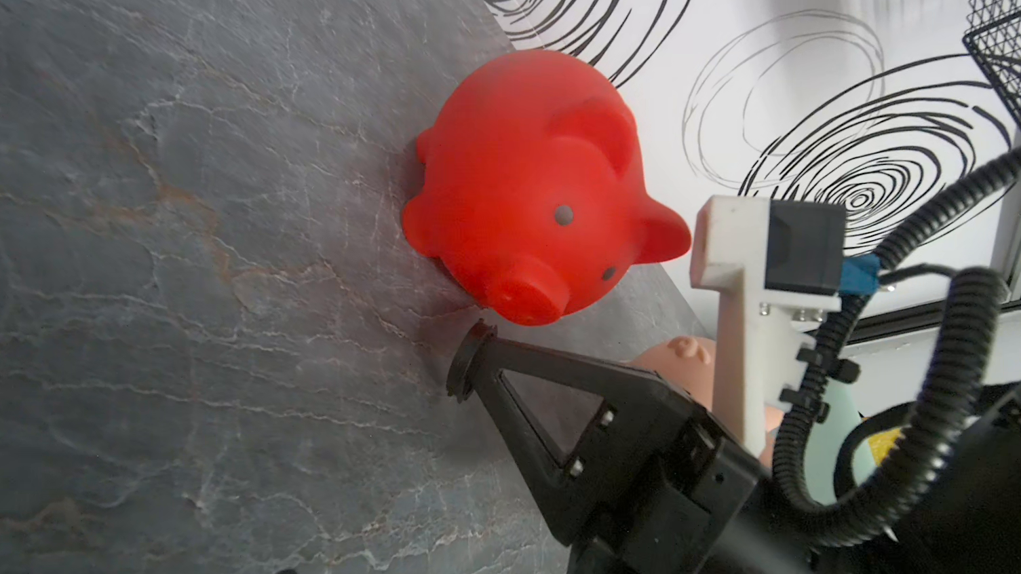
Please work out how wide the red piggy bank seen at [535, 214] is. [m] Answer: I'd put it at 0.108 m.
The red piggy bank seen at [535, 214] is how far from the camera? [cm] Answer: Estimated at 16.9 cm.
